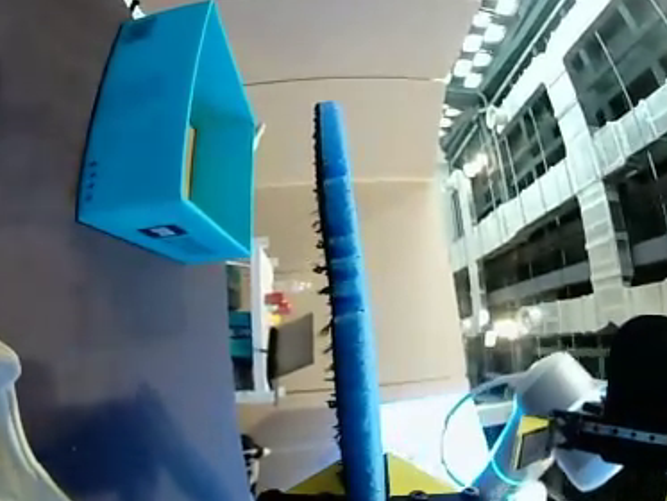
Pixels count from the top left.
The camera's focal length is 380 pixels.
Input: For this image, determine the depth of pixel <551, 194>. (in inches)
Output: 199.0 inches
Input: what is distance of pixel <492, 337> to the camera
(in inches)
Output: 268.7 inches
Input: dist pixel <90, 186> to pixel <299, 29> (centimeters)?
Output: 193.5 centimeters
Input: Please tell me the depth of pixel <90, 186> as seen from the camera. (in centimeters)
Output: 36.6 centimeters
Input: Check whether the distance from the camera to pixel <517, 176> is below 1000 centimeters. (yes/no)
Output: Yes
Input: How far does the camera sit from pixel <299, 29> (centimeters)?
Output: 189.4 centimeters
